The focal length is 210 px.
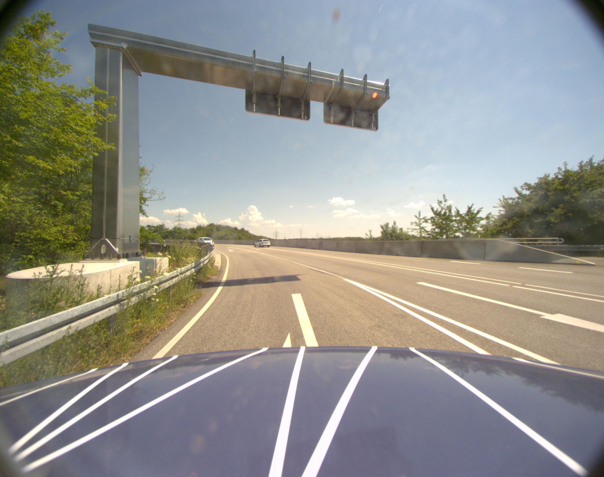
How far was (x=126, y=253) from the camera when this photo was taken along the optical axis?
684cm

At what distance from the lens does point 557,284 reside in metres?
6.49

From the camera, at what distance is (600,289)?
5725mm

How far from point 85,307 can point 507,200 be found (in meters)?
25.6

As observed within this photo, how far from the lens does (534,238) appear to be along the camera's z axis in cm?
1466

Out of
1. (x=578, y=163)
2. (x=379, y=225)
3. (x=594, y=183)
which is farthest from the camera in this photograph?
(x=379, y=225)

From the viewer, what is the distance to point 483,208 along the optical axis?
1787 centimetres

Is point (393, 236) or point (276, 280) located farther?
point (393, 236)

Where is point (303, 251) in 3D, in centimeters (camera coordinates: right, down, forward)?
(8, 126, 2575)

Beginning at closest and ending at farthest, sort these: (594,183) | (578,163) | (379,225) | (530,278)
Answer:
(530,278) → (594,183) → (578,163) → (379,225)

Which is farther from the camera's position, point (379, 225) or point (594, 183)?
point (379, 225)

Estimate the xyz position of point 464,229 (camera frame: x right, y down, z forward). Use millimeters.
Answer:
(13180, -933, 17302)

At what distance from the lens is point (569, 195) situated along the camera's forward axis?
13736 millimetres

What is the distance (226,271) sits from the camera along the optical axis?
1121cm

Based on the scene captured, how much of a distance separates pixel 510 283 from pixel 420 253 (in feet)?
26.9

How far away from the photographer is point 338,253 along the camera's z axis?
20503 mm

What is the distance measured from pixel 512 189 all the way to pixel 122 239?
24.6 meters

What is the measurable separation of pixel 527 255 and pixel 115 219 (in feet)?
56.2

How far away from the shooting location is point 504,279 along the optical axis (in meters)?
7.43

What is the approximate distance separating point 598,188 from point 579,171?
1.54 metres

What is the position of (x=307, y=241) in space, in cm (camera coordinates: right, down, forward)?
(70, 9, 3140)

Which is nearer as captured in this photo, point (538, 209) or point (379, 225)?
point (538, 209)

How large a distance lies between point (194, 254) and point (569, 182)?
79.1 feet
